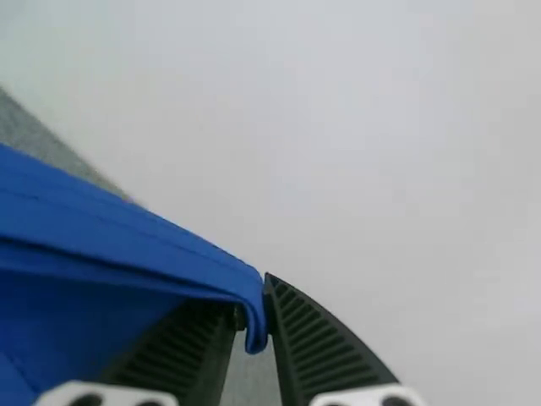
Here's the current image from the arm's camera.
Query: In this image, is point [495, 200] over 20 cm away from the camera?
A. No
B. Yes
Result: B.
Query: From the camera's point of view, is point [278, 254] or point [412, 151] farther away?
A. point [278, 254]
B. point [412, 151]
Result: A.
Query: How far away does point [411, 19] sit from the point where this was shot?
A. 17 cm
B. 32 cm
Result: B.
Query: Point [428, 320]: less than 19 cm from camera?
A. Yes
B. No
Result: B.
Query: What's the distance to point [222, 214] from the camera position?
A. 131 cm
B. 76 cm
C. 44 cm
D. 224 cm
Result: C.
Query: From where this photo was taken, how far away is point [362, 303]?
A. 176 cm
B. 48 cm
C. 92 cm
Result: B.
